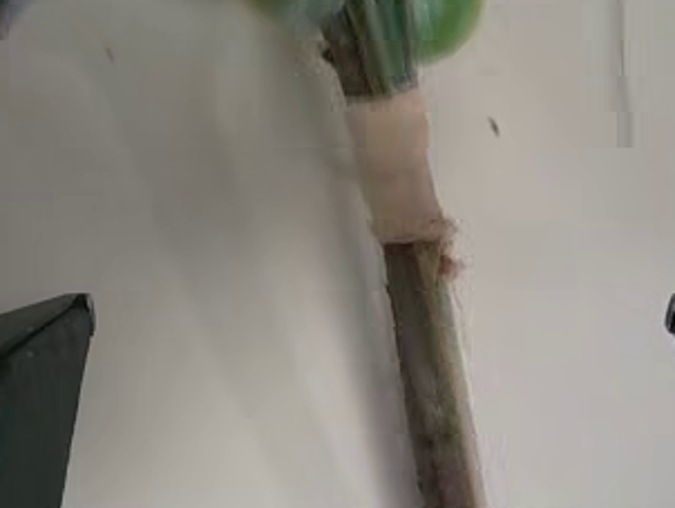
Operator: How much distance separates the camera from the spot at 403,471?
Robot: The camera is separated from the spot at 403,471 by 16.1 centimeters.
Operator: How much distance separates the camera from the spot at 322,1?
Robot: The camera is separated from the spot at 322,1 by 12.7 centimeters.
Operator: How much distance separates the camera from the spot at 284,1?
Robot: The camera is separated from the spot at 284,1 by 12.7 centimeters.
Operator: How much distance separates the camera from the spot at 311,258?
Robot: The camera is separated from the spot at 311,258 by 15.5 centimeters.
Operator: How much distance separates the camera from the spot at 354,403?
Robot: The camera is separated from the spot at 354,403 by 15.7 centimeters.
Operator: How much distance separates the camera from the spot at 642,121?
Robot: The camera is separated from the spot at 642,121 by 19.8 centimeters.
